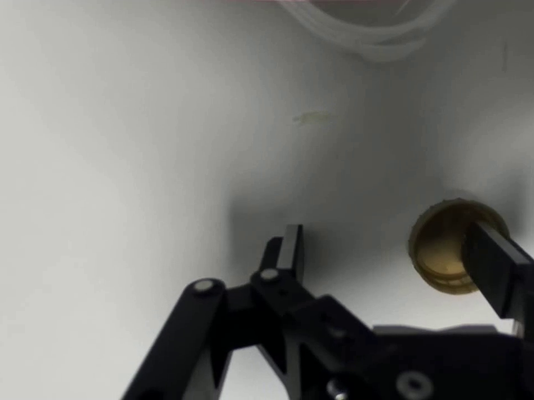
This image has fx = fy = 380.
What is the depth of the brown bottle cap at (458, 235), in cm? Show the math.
Physical span ≈ 4.1 cm
Endpoints: (428, 284), (480, 202)
Span in the image = √((480 − 428)² + (284 − 202)²) = 97 px
Distance = focal length × physical span / span in the image = 380 × 4.1 / 97 = 16.1 cm
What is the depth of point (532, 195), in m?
0.162
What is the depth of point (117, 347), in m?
0.166
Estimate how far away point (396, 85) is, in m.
0.151
